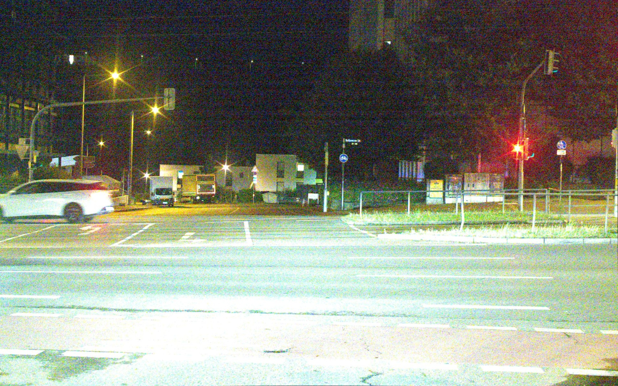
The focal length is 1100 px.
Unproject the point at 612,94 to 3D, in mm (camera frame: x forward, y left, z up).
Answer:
(52685, -14577, 4515)

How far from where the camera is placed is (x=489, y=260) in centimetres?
1997

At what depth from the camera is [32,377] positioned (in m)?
8.34

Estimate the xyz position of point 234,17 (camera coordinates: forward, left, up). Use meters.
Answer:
(27.64, 1.82, 4.27)

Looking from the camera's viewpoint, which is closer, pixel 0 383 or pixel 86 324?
pixel 0 383

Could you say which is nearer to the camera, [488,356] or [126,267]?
[488,356]

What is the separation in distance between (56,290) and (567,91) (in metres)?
43.0

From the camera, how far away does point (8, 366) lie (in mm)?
8806

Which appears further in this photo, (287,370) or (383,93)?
(383,93)

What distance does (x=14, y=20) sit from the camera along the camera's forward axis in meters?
68.8

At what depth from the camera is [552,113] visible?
61966mm

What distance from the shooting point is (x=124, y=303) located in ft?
43.8

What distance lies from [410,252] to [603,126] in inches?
1496

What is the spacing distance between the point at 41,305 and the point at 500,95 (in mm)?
41219

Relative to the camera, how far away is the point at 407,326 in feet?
38.4

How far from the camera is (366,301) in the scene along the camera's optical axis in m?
14.0

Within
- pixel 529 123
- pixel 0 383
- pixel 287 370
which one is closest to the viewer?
pixel 0 383

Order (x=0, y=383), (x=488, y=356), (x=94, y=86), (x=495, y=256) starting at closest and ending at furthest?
(x=0, y=383)
(x=488, y=356)
(x=495, y=256)
(x=94, y=86)

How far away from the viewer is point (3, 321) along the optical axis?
1161 cm

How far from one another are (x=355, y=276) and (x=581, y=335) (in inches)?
237

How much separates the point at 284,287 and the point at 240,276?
1544mm

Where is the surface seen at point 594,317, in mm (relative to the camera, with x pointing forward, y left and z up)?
(12849, -3347, -1487)

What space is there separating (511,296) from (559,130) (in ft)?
123
